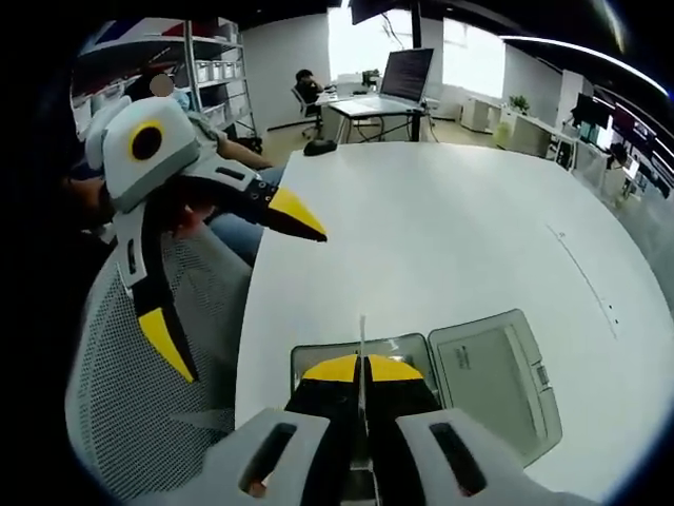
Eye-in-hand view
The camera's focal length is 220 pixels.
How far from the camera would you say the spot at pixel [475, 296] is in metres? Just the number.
0.253
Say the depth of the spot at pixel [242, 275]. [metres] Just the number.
0.289
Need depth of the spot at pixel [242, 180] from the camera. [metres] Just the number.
0.141
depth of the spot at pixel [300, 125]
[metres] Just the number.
3.955
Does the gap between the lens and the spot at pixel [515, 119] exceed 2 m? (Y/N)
Y
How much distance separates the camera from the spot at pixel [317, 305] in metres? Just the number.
0.259
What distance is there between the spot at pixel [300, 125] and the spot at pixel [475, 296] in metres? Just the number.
4.800
